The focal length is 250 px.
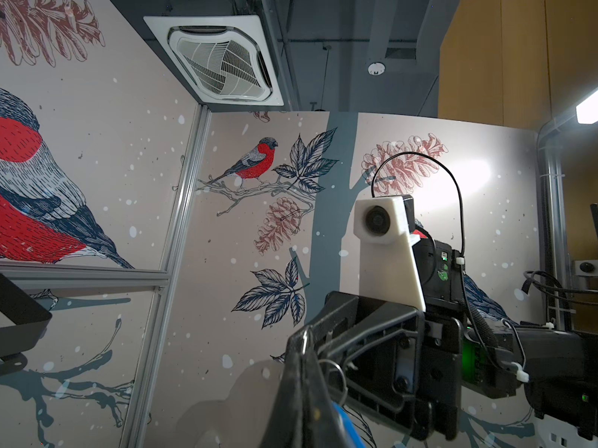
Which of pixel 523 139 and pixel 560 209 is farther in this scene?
pixel 523 139

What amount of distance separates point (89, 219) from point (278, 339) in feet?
1.666

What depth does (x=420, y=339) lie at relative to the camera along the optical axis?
153mm

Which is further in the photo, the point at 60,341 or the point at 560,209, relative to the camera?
the point at 560,209

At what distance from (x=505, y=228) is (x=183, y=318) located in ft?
2.991

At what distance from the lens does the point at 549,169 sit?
2.174 feet

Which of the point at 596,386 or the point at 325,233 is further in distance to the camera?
the point at 325,233

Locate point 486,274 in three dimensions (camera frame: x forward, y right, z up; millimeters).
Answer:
(643, 478, -120)

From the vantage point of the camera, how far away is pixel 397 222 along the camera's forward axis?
0.178m

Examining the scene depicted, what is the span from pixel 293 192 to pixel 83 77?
51.0 cm

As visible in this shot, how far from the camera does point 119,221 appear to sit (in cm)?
59.9

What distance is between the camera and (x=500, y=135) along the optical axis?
27.75 inches

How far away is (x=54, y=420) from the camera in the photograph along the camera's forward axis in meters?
0.505

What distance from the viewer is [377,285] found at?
191 mm

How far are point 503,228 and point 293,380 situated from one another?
0.793 m

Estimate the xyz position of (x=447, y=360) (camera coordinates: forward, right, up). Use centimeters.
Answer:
(15.8, 9.2, -8.0)

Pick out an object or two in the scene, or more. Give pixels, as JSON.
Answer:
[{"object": "wire ring", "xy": [335, 373]}]

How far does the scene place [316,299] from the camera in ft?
2.223
